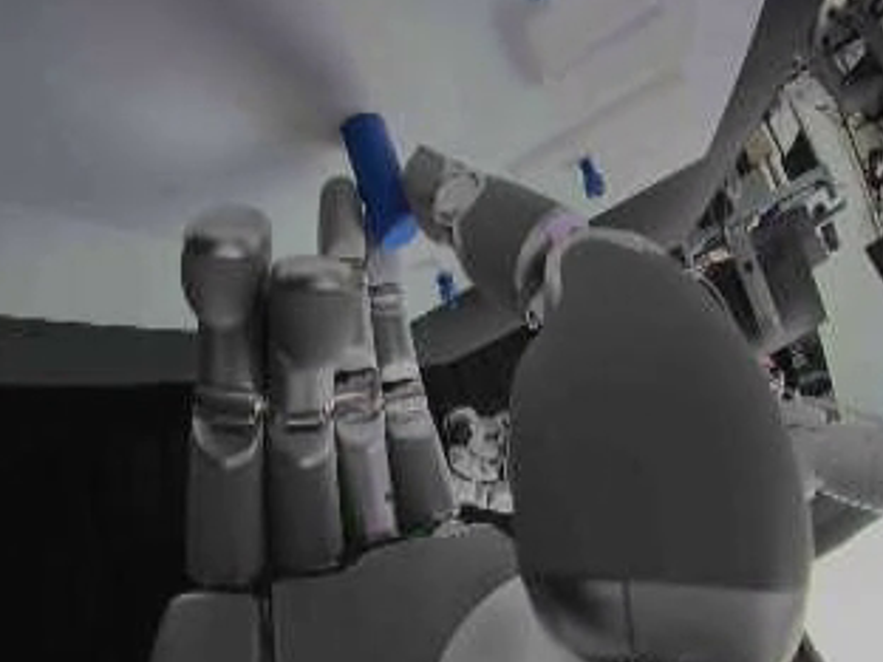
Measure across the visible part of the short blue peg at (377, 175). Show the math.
True size: about 4.4 cm
Edge pixels: (362, 115), (396, 247)
Size in pixels = sqrt((396 - 362)^2 + (247 - 115)^2) = 136 px
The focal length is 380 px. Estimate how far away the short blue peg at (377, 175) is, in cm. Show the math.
Distance from the camera = focal length * true size / size in pixels = 380 * 4.4 / 136 = 12.3 cm
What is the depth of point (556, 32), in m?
0.132
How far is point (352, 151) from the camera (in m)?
0.127
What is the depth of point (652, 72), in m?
0.170
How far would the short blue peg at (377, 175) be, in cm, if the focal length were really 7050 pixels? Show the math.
Distance from the camera = focal length * true size / size in pixels = 7050 * 4.4 / 136 = 228.1 cm
